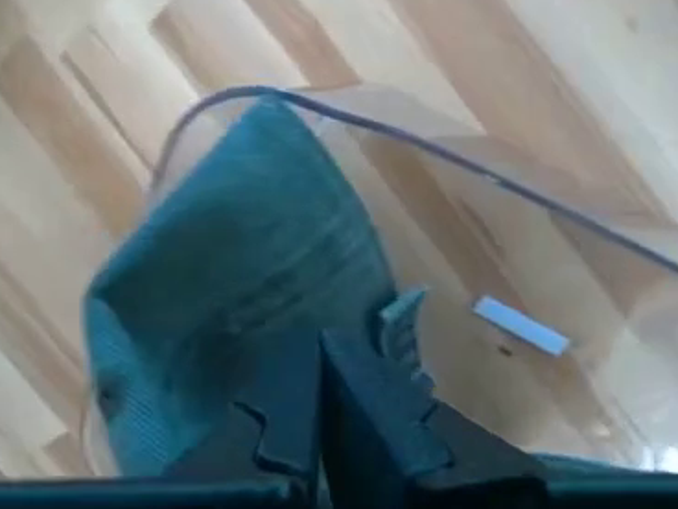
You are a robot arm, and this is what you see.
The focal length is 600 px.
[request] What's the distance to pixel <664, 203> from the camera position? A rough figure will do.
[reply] 23 cm
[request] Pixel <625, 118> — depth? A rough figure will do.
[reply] 22 cm
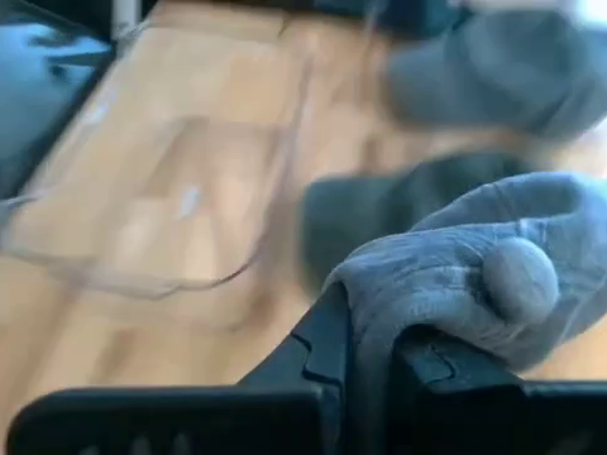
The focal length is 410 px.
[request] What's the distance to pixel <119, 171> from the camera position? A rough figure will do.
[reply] 42 cm
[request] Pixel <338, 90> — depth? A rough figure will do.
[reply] 51 cm
